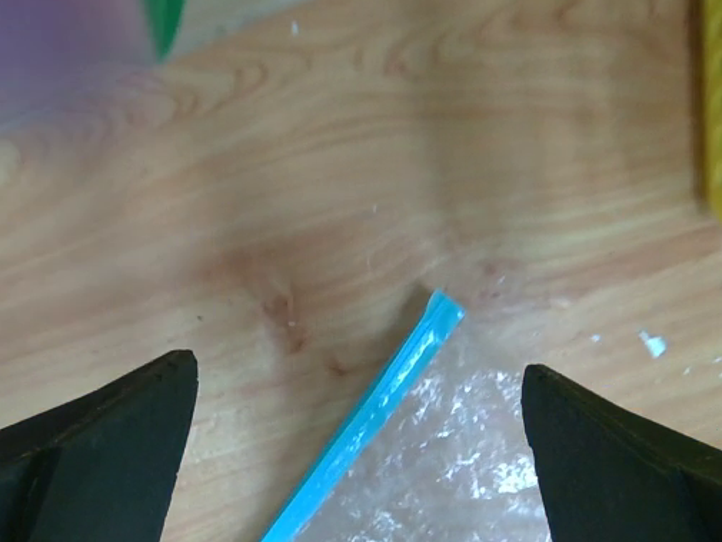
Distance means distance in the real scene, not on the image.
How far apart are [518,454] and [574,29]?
0.607ft

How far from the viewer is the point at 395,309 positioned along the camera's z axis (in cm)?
23.9

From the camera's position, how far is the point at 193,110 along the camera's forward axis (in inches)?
8.89

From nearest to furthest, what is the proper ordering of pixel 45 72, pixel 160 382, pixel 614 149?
1. pixel 160 382
2. pixel 45 72
3. pixel 614 149

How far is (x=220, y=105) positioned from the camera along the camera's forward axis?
0.743 ft

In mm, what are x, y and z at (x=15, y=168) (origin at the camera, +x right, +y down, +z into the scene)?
(-137, -41, 220)

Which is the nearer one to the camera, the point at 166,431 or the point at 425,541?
the point at 166,431

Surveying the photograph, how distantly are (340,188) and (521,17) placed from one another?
103 millimetres

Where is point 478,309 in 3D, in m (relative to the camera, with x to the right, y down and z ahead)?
(0.051, 0.017, 0.242)

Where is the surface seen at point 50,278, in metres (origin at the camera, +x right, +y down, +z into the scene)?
(-0.126, 0.003, 0.224)

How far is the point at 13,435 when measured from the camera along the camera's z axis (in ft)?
0.283

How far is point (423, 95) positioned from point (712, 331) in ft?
0.555

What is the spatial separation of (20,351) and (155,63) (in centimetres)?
12.8

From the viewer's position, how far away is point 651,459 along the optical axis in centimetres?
8.2

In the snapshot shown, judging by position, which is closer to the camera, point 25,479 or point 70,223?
point 25,479

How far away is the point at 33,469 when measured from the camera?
7.5 cm

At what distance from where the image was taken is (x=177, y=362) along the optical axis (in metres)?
0.136

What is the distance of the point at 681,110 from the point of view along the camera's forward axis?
0.803ft

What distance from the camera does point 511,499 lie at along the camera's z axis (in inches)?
9.79

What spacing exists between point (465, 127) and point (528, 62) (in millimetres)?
38

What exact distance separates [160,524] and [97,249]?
5.32 inches

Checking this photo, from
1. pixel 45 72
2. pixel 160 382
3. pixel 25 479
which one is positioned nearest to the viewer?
pixel 25 479

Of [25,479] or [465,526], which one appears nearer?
[25,479]
